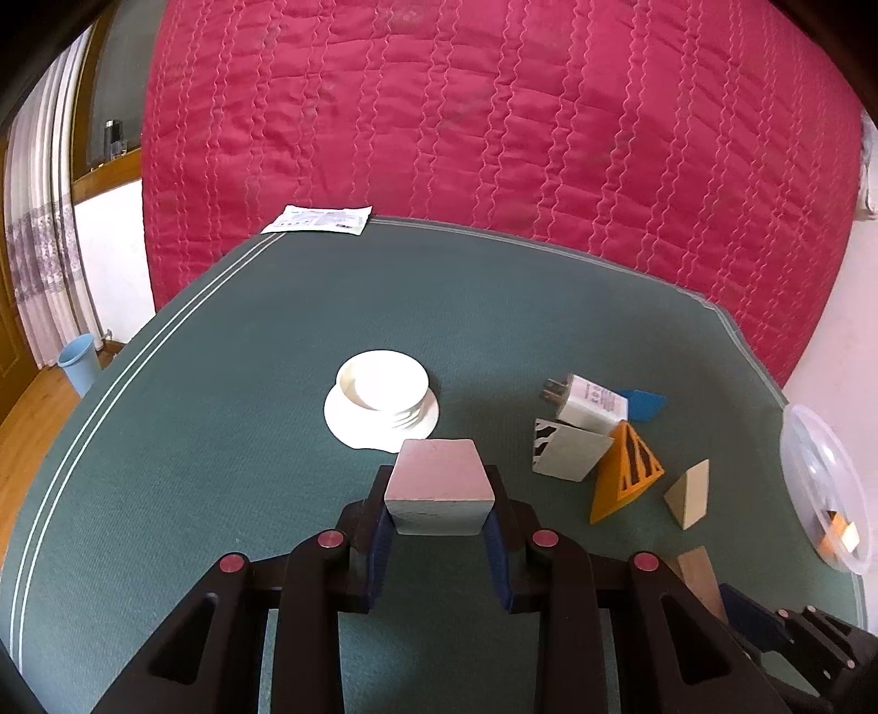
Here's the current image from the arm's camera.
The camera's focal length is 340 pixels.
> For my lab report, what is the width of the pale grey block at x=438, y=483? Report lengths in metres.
0.031 metres.
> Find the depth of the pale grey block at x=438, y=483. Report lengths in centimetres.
9.7 centimetres.
